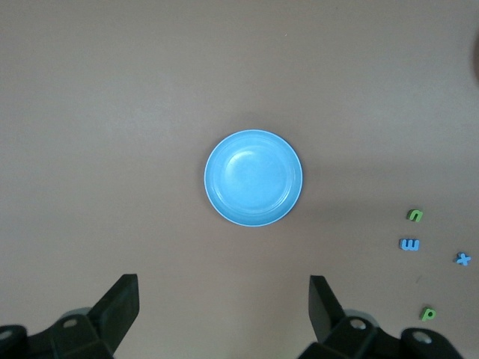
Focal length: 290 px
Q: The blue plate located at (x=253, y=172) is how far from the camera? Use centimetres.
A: The estimated depth of the blue plate located at (x=253, y=172) from the camera is 61.0 cm.
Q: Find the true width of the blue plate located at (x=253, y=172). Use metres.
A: From the image, the width of the blue plate located at (x=253, y=172) is estimated at 0.199 m.
